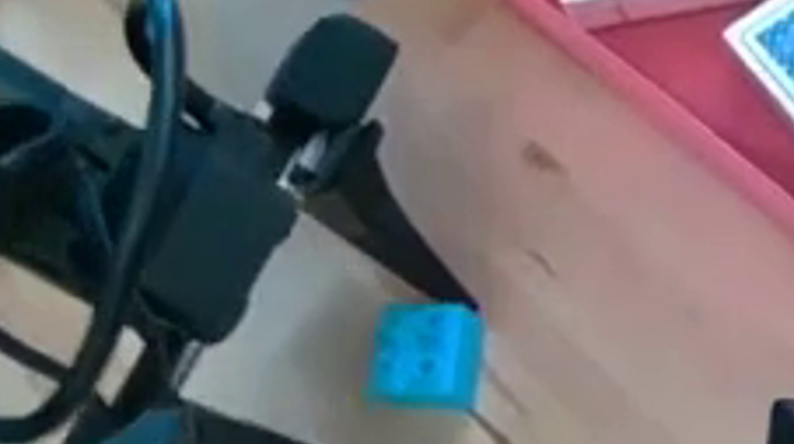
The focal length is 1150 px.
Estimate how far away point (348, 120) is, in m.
0.364
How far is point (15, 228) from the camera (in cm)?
31.9
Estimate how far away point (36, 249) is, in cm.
33.0
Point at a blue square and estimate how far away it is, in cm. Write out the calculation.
Pixel: (428, 358)
Edges: (375, 348), (480, 360)
Apparent size = sqrt((480 - 375)**2 + (360 - 348)**2) = 106 px
True size ~ 3.7 cm
Depth = focal length * true size / apparent size = 1150 * 3.7 / 106 = 40.1 cm
